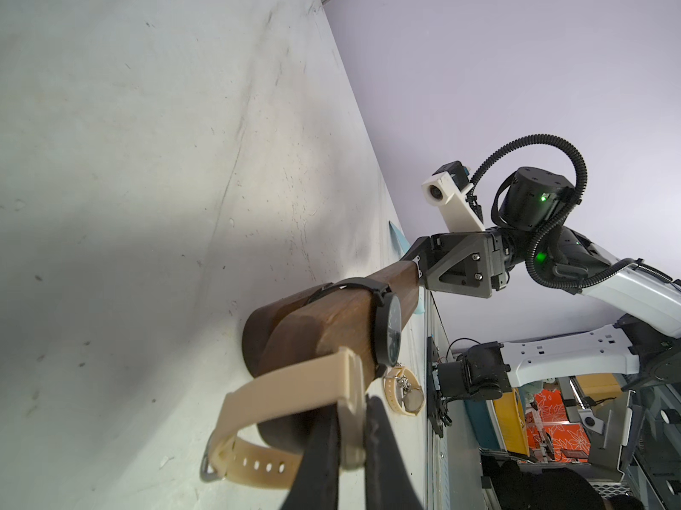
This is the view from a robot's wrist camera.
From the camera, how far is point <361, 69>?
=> About 66.8 cm.
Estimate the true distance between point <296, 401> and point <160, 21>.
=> About 23.6 cm.
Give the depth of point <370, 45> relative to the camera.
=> About 64.4 cm.
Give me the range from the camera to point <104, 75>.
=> About 15.0 cm.
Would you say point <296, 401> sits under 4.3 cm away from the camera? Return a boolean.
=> False
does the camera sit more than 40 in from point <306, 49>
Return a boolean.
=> False
